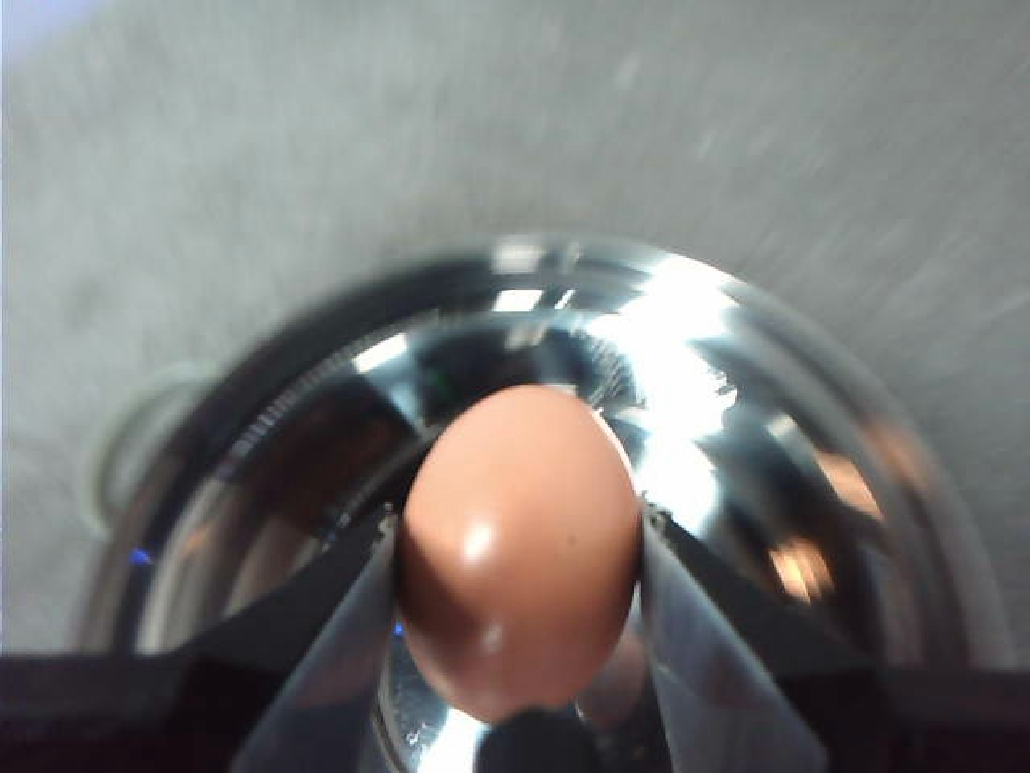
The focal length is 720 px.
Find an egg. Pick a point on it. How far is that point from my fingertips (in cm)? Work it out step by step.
Where the fingertips would meet: at (527, 524), depth ≈ 13.4 cm
Egg: at (520, 524), depth ≈ 11.0 cm
Ahead = object depth - fingertip depth = 11.0 - 13.4 = -2.4 cm
Right of the fingertips ≈ -0.1 cm
Down from the fingertips ≈ -0.5 cm
Total distance = √(ahead² + right² + down²) = √((-2.4)² + (-0.1)² + (-0.5)²) = 2.5 cm
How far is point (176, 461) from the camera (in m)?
0.232
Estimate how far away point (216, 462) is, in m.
0.237
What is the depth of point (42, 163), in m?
0.509
